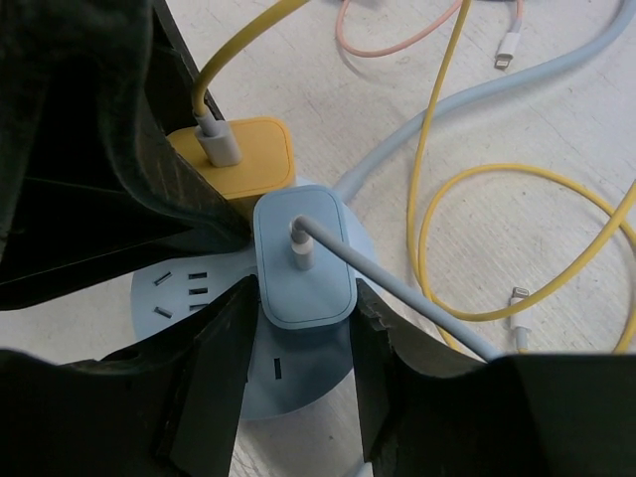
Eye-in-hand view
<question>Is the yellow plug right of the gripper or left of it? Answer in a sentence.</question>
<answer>To center on the yellow plug, the arm must translate left.</answer>
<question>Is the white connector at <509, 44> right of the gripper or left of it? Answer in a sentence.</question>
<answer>To center on the white connector at <509, 44>, the arm must translate right.</answer>
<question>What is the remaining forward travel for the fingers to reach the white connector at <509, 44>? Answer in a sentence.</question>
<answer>The white connector at <509, 44> lies ahead of the gripper tips, along the gripper axis, by 142 mm.</answer>
